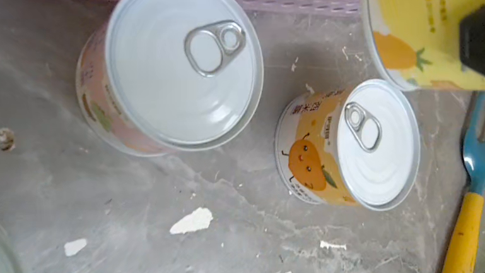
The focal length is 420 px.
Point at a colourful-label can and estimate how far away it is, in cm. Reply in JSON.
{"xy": [347, 139], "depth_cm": 24.8}
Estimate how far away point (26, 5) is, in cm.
20.7
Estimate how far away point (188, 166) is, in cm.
25.0
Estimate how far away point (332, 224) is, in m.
0.313
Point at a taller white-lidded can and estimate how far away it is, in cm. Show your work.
Pixel: (171, 60)
Edges: (107, 20), (243, 128)
Size in pixels = √((243 − 107)² + (128 − 20)²) = 174 px
Physical size ≈ 7.4 cm
Depth = focal length × physical size ÷ size in pixels = 420 × 7.4 ÷ 174 = 17.9 cm
